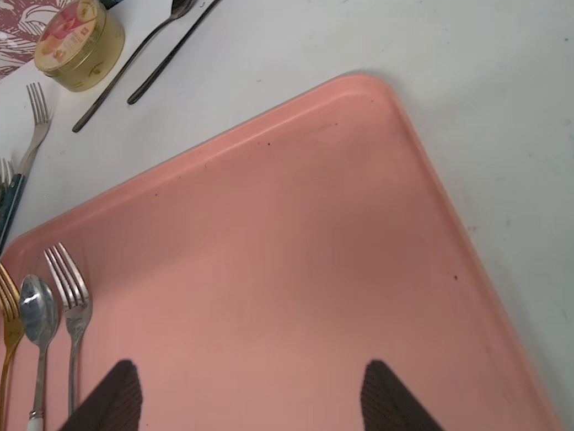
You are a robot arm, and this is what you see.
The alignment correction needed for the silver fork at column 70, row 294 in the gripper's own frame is 14.7 cm left and 13.3 cm down.
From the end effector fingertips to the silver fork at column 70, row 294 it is 25.8 cm.
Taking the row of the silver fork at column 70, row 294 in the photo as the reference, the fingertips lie below it.
